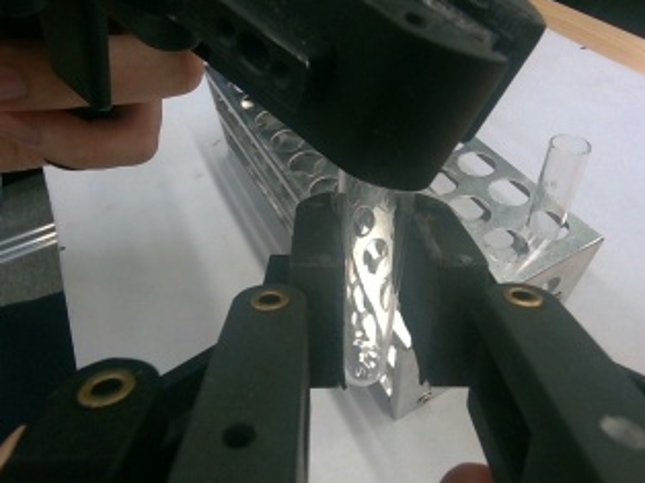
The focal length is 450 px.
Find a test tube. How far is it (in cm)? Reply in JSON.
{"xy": [567, 153], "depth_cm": 16.8}
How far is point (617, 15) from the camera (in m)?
1.258
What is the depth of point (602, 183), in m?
0.309
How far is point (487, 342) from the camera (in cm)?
7.1
